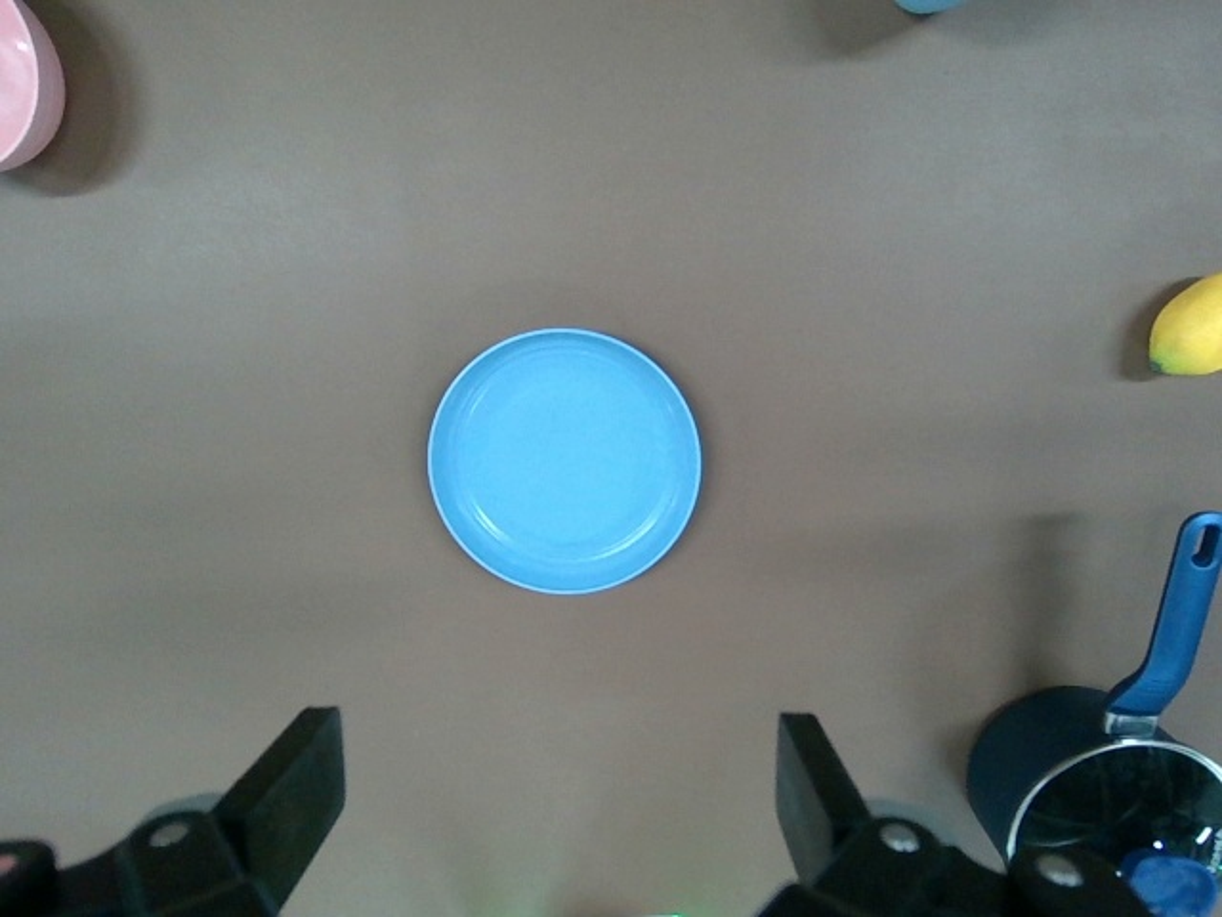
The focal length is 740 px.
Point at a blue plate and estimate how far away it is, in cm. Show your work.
Pixel: (562, 440)
Opposite edges: (428, 461), (699, 461)
Size in pixels = 699 − 428 = 271 px
Physical size ≈ 20.0 cm
Depth = focal length × physical size / size in pixels = 740 × 20.0 / 271 = 54.6 cm
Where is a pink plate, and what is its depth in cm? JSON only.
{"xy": [35, 90], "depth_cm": 46.4}
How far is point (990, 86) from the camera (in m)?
0.497
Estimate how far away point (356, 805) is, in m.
0.635
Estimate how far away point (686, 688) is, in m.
0.604
